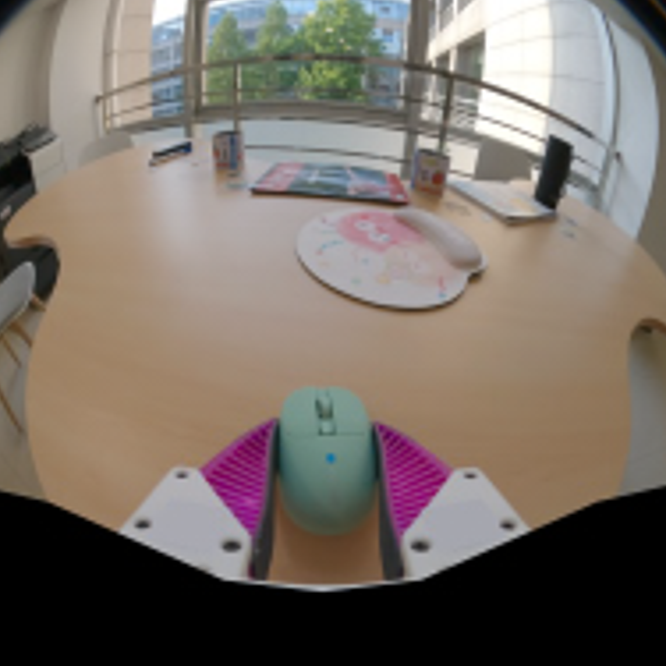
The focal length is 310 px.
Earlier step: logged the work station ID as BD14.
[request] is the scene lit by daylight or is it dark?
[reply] It's lit by daylight coming through the windows.
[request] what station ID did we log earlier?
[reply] The station ID logged earlier was BD14.
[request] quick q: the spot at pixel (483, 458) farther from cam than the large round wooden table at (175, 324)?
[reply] No
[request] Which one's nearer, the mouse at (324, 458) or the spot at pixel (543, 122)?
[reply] The mouse at (324, 458).
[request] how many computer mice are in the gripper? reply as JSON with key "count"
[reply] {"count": 1}
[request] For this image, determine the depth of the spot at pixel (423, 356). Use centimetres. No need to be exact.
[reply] I'd estimate 26 cm.
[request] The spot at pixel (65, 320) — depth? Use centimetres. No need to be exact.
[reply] 25 cm.
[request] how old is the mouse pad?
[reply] can't tell from the photo
